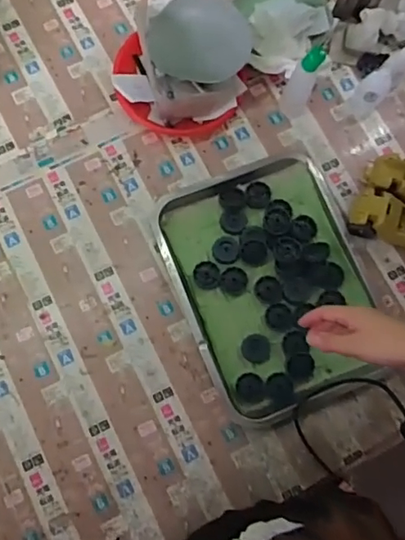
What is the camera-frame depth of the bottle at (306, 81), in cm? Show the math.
Edges: (321, 44), (289, 118)
Real size across the line of sight ≈ 11.7 cm
Apparent size = sqrt((321 - 289)^2 + (118 - 44)^2) = 81 px
Focal length ≈ 520 px
Depth = focal length * real size / apparent size = 520 * 11.7 / 81 = 75.1 cm
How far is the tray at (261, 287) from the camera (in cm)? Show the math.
Edges: (196, 184), (288, 417)
Real size across the line of sight ≈ 35.6 cm
Apparent size = sqrt((288 - 196)^2 + (417 - 184)^2) = 251 px
Depth = focal length * real size / apparent size = 520 * 35.6 / 251 = 73.8 cm
